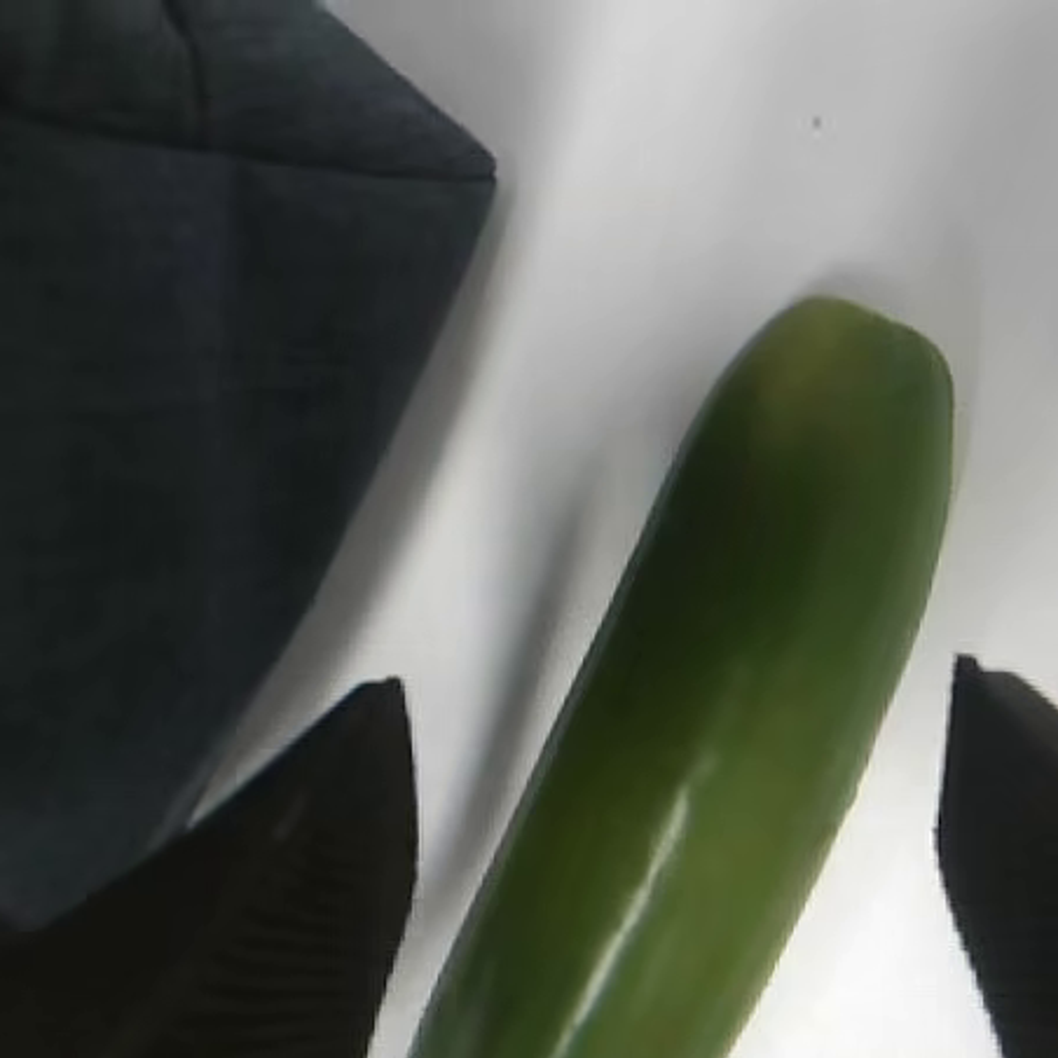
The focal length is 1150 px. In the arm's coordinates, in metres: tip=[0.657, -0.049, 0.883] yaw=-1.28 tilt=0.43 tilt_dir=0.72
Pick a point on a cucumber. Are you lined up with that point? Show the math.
Cucumber: pixel (672, 829)
Where the gripper would land: (727, 691)
Offset right in the image ≈ -0.007 m
Offset up in the image ≈ -0.020 m
Image right, in the arm's axes = (cos(yaw), sin(yaw)) = (cos(-1.28), sin(-1.28)) = (0.287, -0.958)
Image up, in the arm's axes = (-sin(yaw), cos(yaw)) = (0.958, 0.287)
Move = offset right · image right + offset up · image up = -0.007 · (0.287, -0.958) + (-0.020) · (0.958, 0.287) = (-0.021, 0.001) m
Goal = tip + move = (0.657, -0.049) + (-0.021, 0.001) = (0.636, -0.048) m
Distance to move = √((-0.021)² + 0.001²) = 0.021 m
Lined up (within 0.02 m)? 0.021 ≥ 0.02, so no
